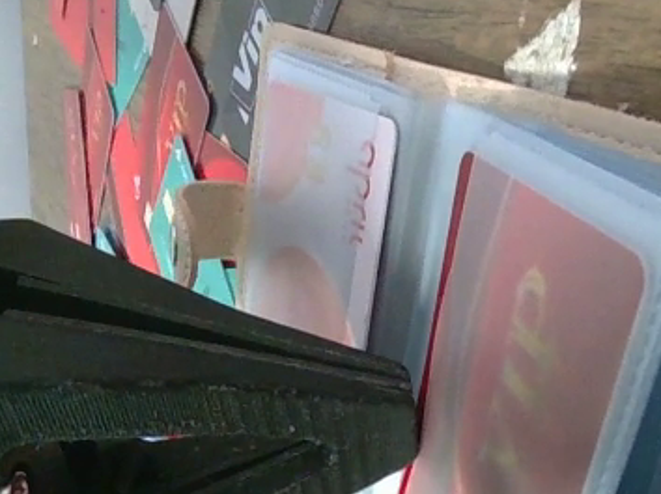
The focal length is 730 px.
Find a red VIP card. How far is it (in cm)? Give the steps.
Location: (98, 109)
Edges: (98, 53), (98, 217)
Span in pixels = 217 - 53 = 164 px
Actual span ~ 7.6 cm
Depth = focal length * actual span / span in pixels = 730 * 7.6 / 164 = 33.8 cm
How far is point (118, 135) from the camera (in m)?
0.306
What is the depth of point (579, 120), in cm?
10.2
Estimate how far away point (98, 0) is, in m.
0.310
